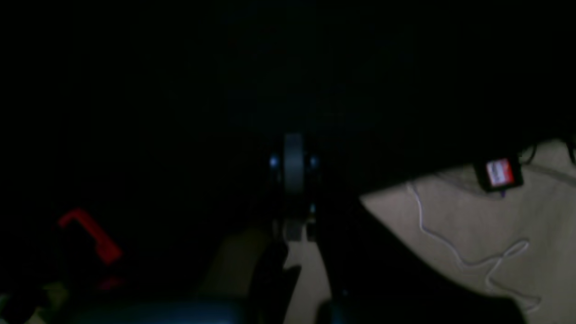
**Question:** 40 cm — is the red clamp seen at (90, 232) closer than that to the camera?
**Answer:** Yes.

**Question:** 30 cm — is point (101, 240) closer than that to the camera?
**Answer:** Yes.

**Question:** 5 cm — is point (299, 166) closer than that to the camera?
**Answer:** No.

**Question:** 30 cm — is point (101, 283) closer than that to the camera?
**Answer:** Yes.

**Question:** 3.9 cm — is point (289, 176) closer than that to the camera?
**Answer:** No.

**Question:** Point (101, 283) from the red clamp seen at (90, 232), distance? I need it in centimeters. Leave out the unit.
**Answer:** 4.3

